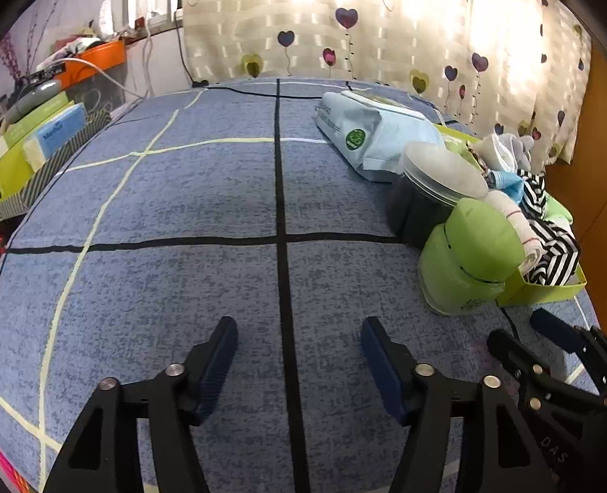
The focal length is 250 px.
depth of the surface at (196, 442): 7.8 cm.
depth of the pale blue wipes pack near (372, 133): 18.4 cm.
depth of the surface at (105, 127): 32.4 cm.
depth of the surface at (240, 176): 20.9 cm.
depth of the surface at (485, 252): 9.2 cm.
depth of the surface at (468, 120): 61.8 cm.
